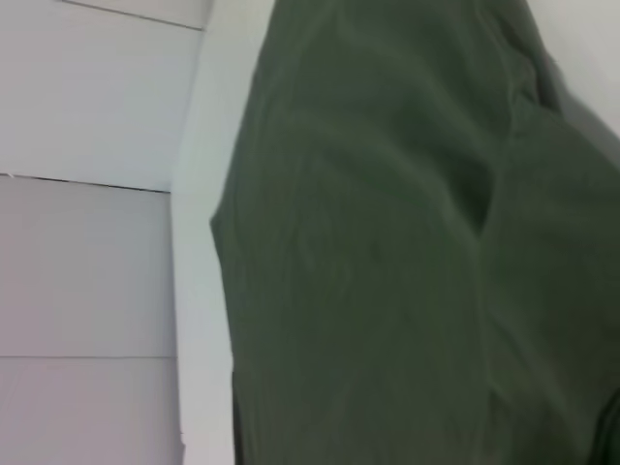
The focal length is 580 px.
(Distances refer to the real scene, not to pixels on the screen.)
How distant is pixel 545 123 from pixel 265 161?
415 mm

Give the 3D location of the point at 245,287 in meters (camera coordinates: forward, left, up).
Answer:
(0.648, 0.077, -0.059)

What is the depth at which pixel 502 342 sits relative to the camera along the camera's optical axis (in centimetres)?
24.0

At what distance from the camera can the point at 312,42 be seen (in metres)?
0.510

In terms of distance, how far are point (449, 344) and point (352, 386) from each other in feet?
0.375

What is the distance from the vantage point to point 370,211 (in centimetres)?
37.3

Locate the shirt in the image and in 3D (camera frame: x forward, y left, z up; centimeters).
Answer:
[387, 290], at (34.3, -4.2, -3.3)

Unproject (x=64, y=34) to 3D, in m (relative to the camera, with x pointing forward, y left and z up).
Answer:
(0.987, 0.418, 0.333)

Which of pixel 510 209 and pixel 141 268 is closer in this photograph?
pixel 510 209

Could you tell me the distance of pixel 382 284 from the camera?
350 millimetres

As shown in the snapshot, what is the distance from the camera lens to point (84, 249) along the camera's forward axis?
116.6 cm

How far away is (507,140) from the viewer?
0.248 m

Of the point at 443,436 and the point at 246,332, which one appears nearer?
the point at 443,436

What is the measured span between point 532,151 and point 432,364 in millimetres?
118

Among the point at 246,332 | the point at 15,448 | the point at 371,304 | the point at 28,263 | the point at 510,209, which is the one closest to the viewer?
the point at 510,209

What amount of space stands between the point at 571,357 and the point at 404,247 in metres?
0.134

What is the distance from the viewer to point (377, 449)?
13.39 inches

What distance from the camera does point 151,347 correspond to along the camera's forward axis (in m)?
1.094
